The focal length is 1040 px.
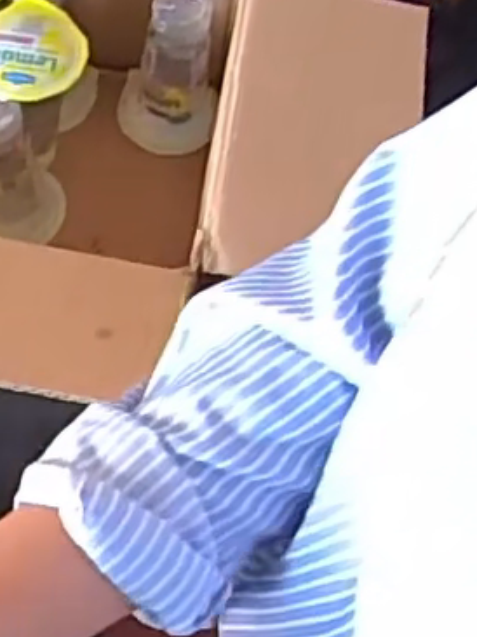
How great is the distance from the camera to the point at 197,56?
0.70 meters

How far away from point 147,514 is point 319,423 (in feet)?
0.24

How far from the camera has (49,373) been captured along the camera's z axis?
48.4cm

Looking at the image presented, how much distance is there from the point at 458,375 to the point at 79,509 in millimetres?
136

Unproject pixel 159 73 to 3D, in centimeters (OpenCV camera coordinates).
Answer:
(-5.4, -16.9, 70.4)

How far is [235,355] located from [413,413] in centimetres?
6.9

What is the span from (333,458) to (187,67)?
0.40 metres

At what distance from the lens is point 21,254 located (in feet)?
1.81

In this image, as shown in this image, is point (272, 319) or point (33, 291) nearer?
point (272, 319)

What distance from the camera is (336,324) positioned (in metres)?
0.38

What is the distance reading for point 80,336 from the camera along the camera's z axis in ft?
1.68

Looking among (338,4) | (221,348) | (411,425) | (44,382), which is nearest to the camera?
(411,425)

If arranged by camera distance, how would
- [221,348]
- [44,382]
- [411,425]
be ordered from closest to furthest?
[411,425]
[221,348]
[44,382]

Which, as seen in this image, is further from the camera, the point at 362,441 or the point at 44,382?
the point at 44,382

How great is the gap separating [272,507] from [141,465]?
0.05m

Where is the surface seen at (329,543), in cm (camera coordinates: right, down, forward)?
(3.1, 7.9, 38.5)

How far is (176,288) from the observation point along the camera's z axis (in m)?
0.56

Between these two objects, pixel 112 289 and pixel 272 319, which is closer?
pixel 272 319

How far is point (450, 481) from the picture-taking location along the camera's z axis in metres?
0.36

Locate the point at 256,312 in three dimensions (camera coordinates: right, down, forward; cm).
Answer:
(0.7, -0.3, 39.9)

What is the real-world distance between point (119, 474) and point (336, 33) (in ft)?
1.42

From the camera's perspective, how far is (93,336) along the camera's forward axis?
514 millimetres

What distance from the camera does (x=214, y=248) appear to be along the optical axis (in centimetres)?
58.7
